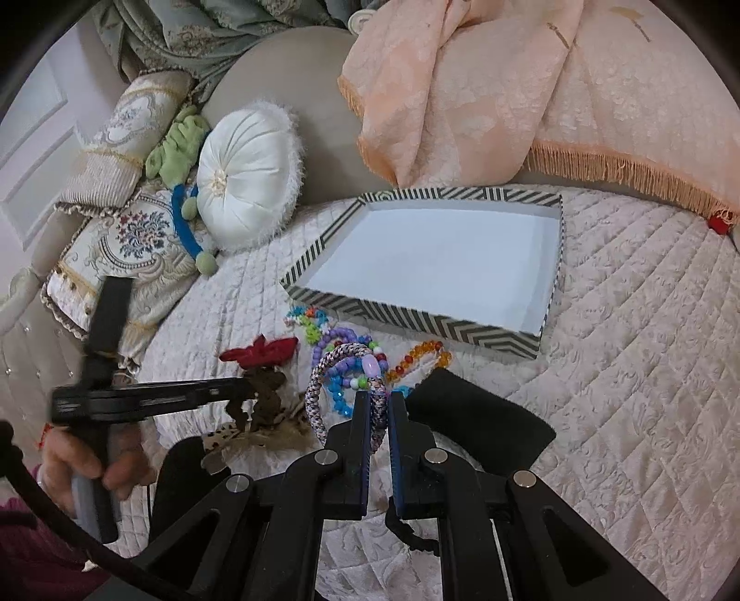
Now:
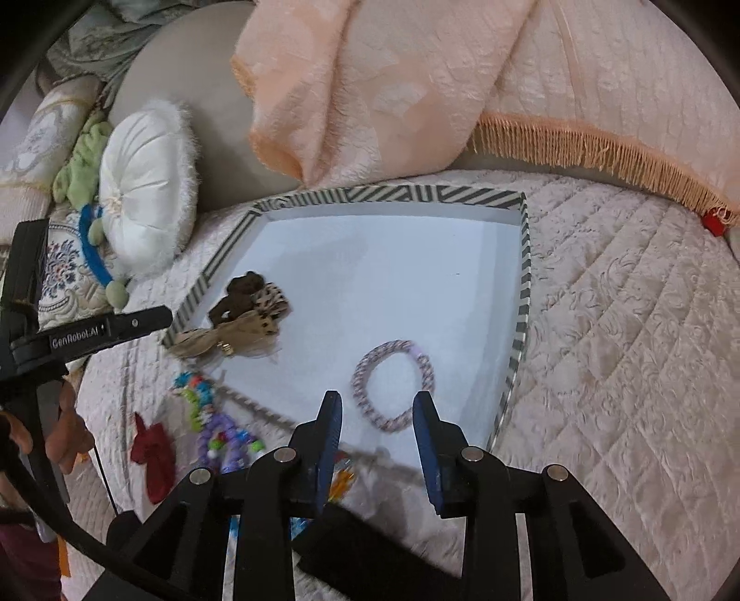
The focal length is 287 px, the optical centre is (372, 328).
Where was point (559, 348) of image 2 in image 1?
[585, 287]
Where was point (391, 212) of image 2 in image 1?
[468, 208]
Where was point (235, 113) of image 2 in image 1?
[339, 123]
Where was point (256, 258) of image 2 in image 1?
[363, 234]
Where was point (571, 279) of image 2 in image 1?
[594, 249]
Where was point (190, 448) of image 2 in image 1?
[304, 357]
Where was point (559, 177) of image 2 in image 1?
[590, 190]
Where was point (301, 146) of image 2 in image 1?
[398, 156]
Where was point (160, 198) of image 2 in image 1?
[269, 182]
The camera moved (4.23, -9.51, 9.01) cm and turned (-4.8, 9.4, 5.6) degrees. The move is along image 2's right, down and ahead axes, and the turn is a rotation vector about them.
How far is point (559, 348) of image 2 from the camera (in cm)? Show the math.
In image 1: (585, 287)
Lens distortion: too large to triangulate
Depth by eye ≈ 16.5 cm
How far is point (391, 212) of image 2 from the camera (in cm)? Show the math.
In image 1: (468, 208)
Lens distortion: too large to triangulate
Depth by eye ≈ 28.1 cm
